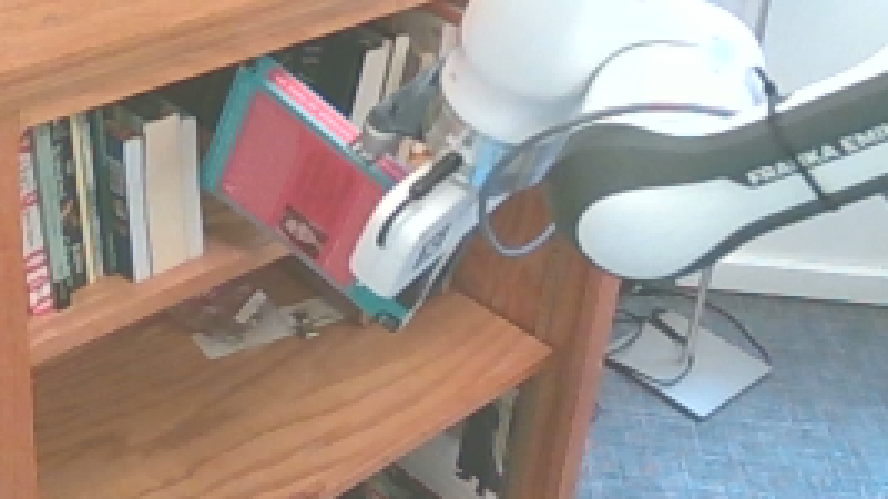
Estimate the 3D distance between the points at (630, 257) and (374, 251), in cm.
18.7
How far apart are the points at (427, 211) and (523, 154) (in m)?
0.068
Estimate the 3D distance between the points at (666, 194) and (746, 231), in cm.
4.5
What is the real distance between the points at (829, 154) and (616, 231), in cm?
11.2
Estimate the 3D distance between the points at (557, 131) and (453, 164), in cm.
6.7
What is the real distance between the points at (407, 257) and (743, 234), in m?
0.216
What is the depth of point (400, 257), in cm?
84.1
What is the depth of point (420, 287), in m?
0.970
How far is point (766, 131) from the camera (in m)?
0.656
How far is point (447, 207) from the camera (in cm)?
83.8
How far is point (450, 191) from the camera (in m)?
0.846
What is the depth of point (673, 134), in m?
0.693
